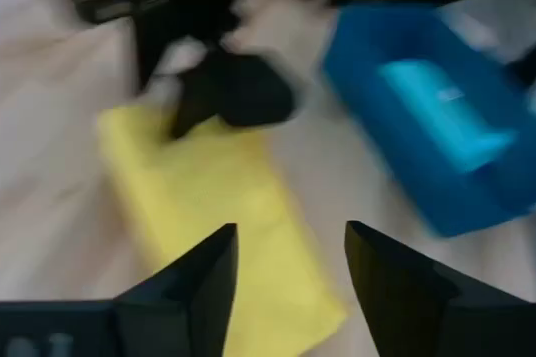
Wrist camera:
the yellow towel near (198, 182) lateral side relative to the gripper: left
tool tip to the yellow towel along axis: 122mm
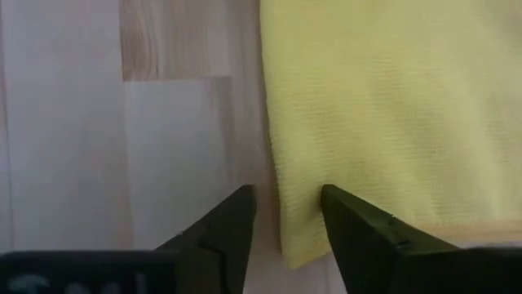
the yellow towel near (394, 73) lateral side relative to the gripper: right
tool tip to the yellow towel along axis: 16mm
